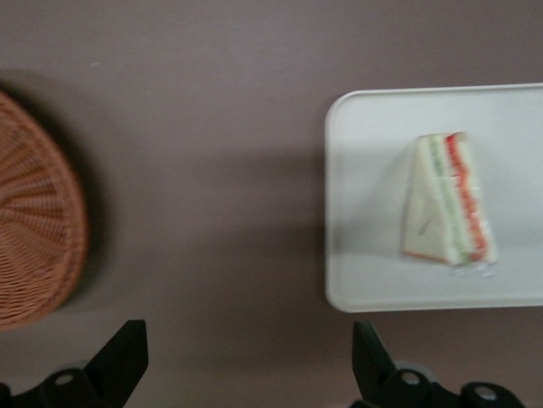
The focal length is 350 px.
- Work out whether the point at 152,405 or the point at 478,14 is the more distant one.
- Farther: the point at 152,405
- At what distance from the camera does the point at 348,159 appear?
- I'd estimate 0.389 m.
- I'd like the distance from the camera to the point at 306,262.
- Looks like 0.429 m.
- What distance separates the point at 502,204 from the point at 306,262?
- About 0.237 m.
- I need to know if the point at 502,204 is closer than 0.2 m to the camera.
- no
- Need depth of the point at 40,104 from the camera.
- Around 0.383 m.
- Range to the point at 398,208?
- About 0.403 m from the camera.
